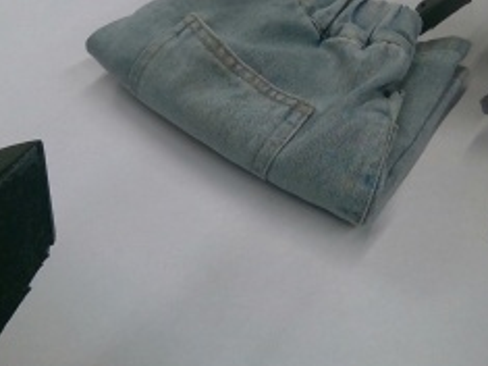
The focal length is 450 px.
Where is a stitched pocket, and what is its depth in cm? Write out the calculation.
Pixel: (192, 80)
Opposite edges: (189, 133), (244, 62)
Span in the image = √((244 − 189)² + (133 − 62)²) = 90 px
Actual span ≈ 4.9 cm
Depth = focal length × actual span ÷ span in the image = 450 × 4.9 ÷ 90 = 24.5 cm
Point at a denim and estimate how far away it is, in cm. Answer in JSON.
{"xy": [281, 63], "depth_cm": 25.6}
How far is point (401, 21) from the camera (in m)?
0.273
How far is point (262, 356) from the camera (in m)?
0.193
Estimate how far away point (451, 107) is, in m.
0.298
